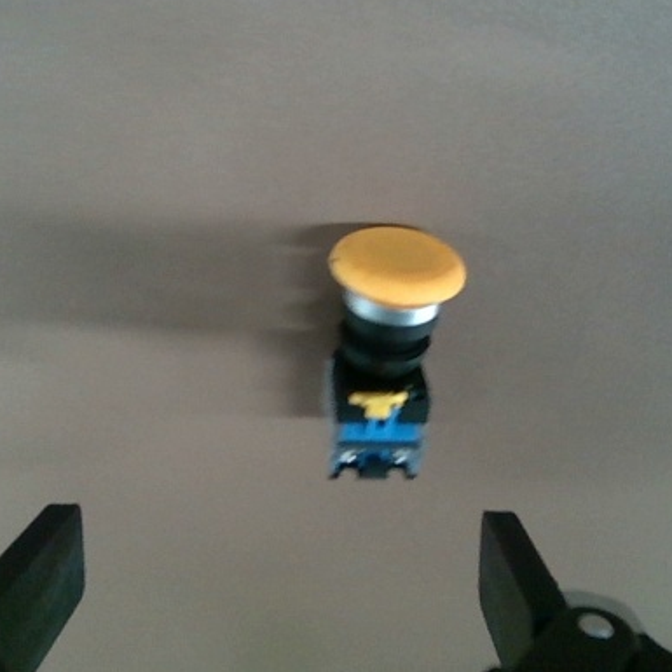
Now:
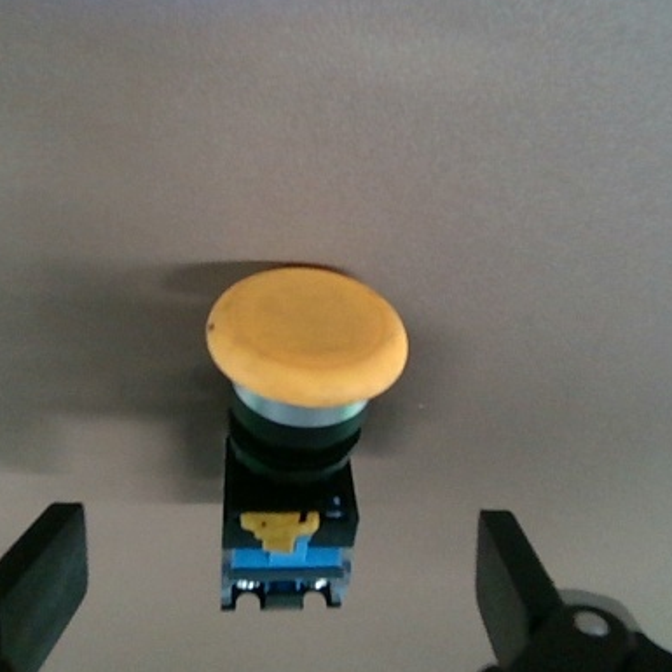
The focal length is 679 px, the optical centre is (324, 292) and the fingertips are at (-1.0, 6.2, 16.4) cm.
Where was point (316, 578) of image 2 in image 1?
[399, 452]
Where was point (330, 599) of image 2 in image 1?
[408, 472]
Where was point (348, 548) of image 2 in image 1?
[423, 425]
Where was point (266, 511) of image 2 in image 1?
[367, 391]
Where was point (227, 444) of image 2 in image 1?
[336, 353]
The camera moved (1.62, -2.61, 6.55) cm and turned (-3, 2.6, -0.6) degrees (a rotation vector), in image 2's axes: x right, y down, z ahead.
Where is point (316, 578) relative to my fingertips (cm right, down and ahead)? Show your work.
Match in image 1: (399, 452)
Lens distortion: small
With the camera's turn undone = (399, 452) rotated by (3, -2.6, 0.6) degrees = (366, 415)
Disparity in y = 415 - 578 = -163 px
Pixels from centre = 415 - 292 = 123 px
Depth = (focal length * move down - pixels from centre * move ahead) / disparity = (679 * (-2.61) - 123 * 6.55) / (-163) = (-1772.19 - 805.65) / (-163) = -2577.84 / (-163) = 15.8 cm
Right of the camera = (x - centre x) * depth / focal length = (316 - 324) * 15.8 / 679 = -0.2 cm
Down from the camera = (y - centre y) * depth / focal length = (578 - 292) * 15.8 / 679 = 6.7 cm
From the fingertips = (right, down, depth) - fingertips = (-0.2, 6.7, 15.8) - (-1.0, 6.2, 16.4) = (0.8, 0.5, -0.6) cm
Between the fingers? yes
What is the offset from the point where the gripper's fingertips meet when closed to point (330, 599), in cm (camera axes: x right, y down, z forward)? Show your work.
Match in image 1: (408, 472)
Lens distortion: small
With the camera's turn undone = (408, 472) rotated by (3, -2.6, 0.6) degrees = (374, 434)
Disparity in y = 434 - 599 = -165 px
Pixels from centre = 434 - 292 = 142 px
Depth = (focal length * move down - pixels from centre * move ahead) / disparity = (679 * (-2.61) - 142 * 6.55) / (-165) = (-1772.19 - 930.1) / (-165) = -2702.29 / (-165) = 16.4 cm
Right of the camera = (x - centre x) * depth / focal length = (330 - 324) * 16.4 / 679 = 0.1 cm
Down from the camera = (y - centre y) * depth / focal length = (599 - 292) * 16.4 / 679 = 7.4 cm
From the fingertips = (right, down, depth) - fingertips = (0.1, 7.4, 16.4) - (-1.0, 6.2, 16.4) = (1.1, 1.2, 0.0) cm
Between the fingers? maybe
